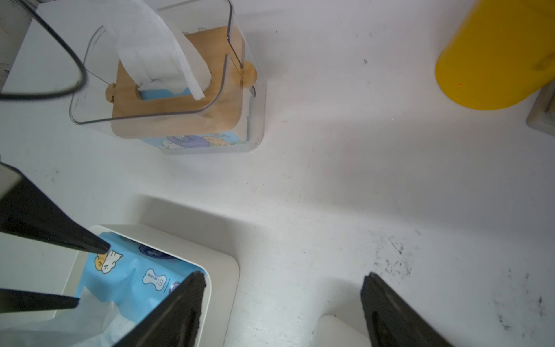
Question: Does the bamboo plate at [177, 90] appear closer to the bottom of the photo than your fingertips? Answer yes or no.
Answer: No.

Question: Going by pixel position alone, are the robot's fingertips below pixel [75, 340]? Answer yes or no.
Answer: No.

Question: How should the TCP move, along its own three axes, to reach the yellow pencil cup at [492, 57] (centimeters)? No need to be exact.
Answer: In the end effector's own frame, reaching the yellow pencil cup at [492, 57] takes a move of 18 cm right, 10 cm up and 13 cm forward.

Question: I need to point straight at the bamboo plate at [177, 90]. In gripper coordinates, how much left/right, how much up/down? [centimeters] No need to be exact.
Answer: The in-plane displacement from the gripper axis to the bamboo plate at [177, 90] amounts to 12 cm left and 7 cm up.

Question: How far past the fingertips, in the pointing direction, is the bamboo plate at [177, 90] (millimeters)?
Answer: Estimated 183 mm.

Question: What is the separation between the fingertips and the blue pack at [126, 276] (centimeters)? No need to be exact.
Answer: The fingertips are 18 cm from the blue pack at [126, 276].

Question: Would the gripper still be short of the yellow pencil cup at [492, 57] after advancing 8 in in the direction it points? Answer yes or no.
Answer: no

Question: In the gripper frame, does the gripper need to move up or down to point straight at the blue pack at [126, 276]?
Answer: In the gripper's own frame, the vertical direction toward the blue pack at [126, 276] is down.

